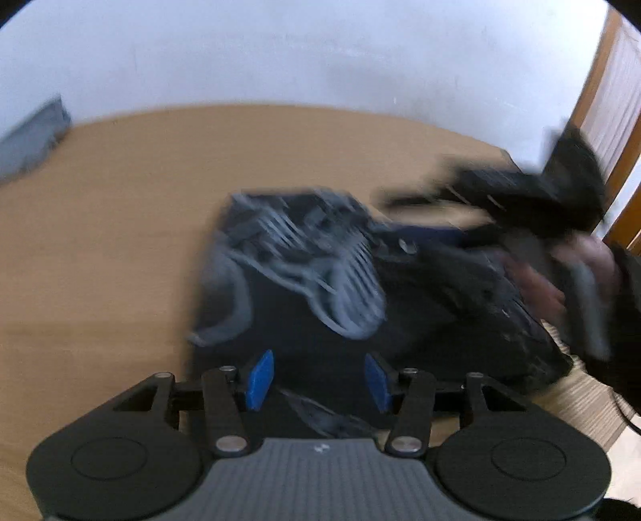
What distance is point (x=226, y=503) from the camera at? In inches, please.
1.6
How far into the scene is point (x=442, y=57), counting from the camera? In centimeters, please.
54.0
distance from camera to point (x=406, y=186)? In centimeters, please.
44.2
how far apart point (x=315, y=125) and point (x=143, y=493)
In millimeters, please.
613
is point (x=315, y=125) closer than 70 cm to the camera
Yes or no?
Yes.
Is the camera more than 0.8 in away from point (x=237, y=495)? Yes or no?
Yes.
